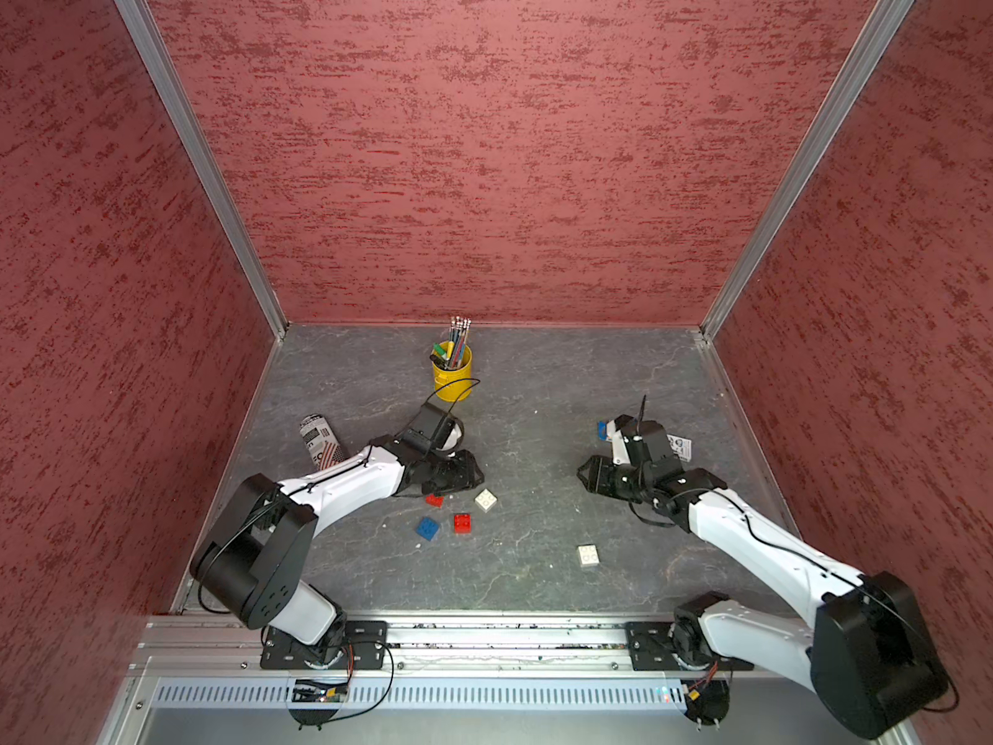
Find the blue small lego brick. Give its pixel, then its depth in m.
(427, 528), 0.873 m
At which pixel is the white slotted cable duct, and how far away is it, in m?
(244, 695), 0.716 m
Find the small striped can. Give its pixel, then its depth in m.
(323, 444), 0.962 m
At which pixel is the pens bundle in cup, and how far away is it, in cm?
(449, 356), 101.8 cm
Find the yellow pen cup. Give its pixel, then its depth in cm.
(453, 386), 102.1 cm
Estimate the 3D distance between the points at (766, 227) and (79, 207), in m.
1.271
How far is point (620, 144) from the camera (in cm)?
88.1
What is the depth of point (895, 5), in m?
0.702
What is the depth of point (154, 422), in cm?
78.2
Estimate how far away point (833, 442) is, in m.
0.845
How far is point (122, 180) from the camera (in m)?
0.715
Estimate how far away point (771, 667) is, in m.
0.540
